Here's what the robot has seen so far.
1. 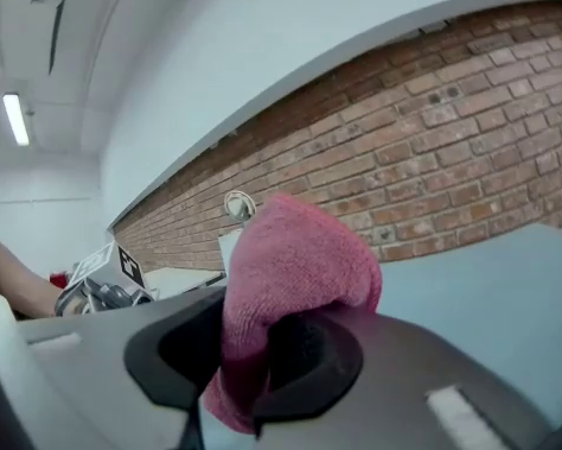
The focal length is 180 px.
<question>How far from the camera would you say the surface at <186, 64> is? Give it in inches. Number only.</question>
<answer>27.2</answer>
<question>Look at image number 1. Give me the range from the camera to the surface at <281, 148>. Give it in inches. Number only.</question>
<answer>26.4</answer>
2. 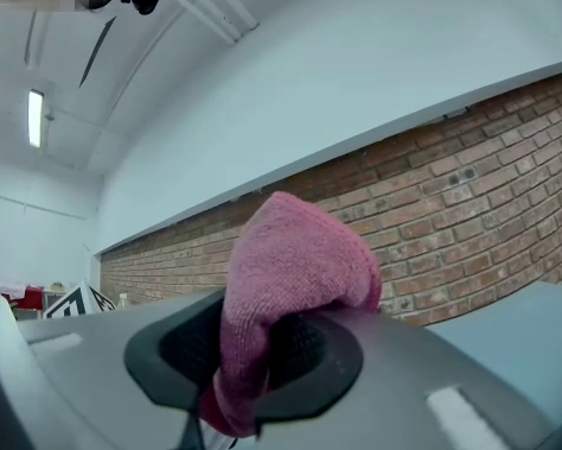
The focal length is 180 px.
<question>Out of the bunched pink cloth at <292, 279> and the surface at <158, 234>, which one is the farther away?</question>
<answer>surface at <158, 234></answer>
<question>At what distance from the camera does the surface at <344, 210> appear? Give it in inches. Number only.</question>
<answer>26.6</answer>
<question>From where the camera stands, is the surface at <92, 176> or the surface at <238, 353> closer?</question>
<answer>surface at <238, 353></answer>
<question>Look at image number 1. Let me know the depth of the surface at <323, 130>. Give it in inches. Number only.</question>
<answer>22.8</answer>
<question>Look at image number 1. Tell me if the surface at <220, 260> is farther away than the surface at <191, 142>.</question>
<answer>Yep.</answer>
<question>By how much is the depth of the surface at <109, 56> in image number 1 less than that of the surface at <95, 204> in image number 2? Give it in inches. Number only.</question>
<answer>61.6</answer>
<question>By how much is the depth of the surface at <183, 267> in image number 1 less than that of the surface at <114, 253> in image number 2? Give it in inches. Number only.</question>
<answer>28.3</answer>
